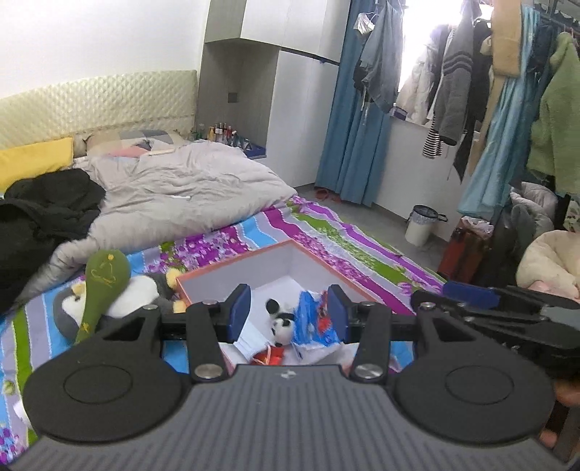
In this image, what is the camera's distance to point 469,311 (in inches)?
5.68

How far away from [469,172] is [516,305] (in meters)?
1.206

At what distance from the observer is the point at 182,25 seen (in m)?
1.503

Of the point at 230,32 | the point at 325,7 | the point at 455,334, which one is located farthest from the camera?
the point at 325,7

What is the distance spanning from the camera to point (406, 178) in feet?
7.527

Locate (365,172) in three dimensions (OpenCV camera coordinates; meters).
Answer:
(0.696, -0.516, 2.402)

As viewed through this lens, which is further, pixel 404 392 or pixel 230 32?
pixel 230 32

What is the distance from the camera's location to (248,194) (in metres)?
1.044

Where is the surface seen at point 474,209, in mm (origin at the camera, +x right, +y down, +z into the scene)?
(884, -88, 1087)

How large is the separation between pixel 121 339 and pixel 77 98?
1.976 meters

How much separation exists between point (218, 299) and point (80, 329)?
0.331 m

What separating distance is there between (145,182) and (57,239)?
48.8cm

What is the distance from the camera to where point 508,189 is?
100.9 centimetres

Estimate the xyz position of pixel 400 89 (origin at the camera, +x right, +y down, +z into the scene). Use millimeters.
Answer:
(707, -887, 1474)

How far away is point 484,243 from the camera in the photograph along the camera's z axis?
140.8 cm

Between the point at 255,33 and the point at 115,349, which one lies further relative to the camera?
the point at 255,33

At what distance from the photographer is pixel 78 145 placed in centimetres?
131.9

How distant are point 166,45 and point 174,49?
3.18 inches

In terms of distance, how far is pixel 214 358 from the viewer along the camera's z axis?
0.217ft

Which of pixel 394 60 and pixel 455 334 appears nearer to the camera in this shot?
pixel 455 334

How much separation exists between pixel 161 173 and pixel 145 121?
3.117ft

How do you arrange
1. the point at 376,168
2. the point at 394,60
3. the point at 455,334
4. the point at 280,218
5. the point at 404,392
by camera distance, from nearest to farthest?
the point at 404,392 < the point at 455,334 < the point at 280,218 < the point at 394,60 < the point at 376,168

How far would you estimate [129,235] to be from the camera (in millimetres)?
660
